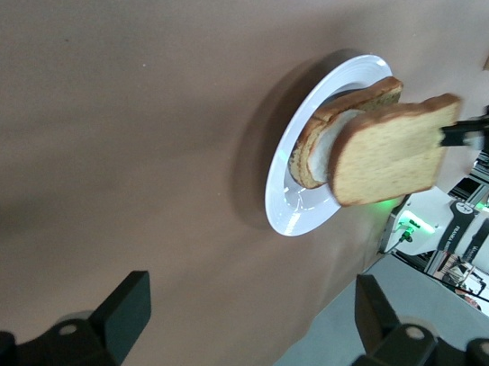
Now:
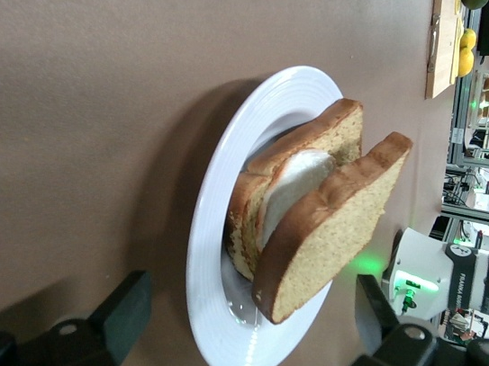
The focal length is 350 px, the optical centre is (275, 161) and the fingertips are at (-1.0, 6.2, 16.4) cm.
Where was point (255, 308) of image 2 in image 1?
[297, 198]
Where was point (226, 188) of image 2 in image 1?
[301, 125]
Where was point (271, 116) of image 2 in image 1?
[340, 83]
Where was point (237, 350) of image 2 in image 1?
[283, 218]
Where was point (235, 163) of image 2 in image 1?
[312, 108]
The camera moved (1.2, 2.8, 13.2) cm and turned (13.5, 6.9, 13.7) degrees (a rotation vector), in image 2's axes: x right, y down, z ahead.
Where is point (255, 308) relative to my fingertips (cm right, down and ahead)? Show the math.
In image 1: (297, 198)
Lens distortion: small
Without the rotation = (297, 198) rotated by (-13.5, -6.9, -13.7) degrees = (274, 283)
Parallax in y = 283 - 308 = -25 px
Pixels from centre = 283 - 161 = 122 px
Depth = (focal length × move down - pixels from centre × move ahead) / parallax = (350 × 2.8 - 122 × 13.2) / (-25) = (980 - 1610.4) / (-25) = -630.4 / (-25) = 25.2 cm
Right of the camera = (x - centre x) × depth / focal length = (255 - 275) × 25.2 / 350 = -1.4 cm
Down from the camera = (y - centre y) × depth / focal length = (308 - 161) × 25.2 / 350 = 10.6 cm
From the fingertips = (right, down, depth) - fingertips = (-1.4, 10.6, 25.2) - (-1.0, 6.2, 16.4) = (-0.4, 4.4, 8.8) cm
Would the fingertips close on that exact spot? no
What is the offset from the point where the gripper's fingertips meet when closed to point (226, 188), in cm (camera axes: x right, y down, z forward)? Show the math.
In image 1: (301, 125)
Lens distortion: small
Without the rotation = (301, 125) rotated by (-13.5, -6.9, -13.7) degrees = (260, 207)
Parallax in x = 260 - 226 = 34 px
Pixels from centre = 260 - 275 = -15 px
Depth = (focal length × move right - pixels from centre × move ahead) / parallax = (350 × 1.2 - (-15) × 13.2) / 34 = (420 - (-198)) / 34 = 618 / 34 = 18.2 cm
Right of the camera = (x - centre x) × depth / focal length = (226 - 275) × 18.2 / 350 = -2.5 cm
Down from the camera = (y - centre y) × depth / focal length = (188 - 161) × 18.2 / 350 = 1.4 cm
From the fingertips = (right, down, depth) - fingertips = (-2.5, 1.4, 18.2) - (-1.0, 6.2, 16.4) = (-1.5, -4.8, 1.8) cm
Would the fingertips close on that exact spot? no
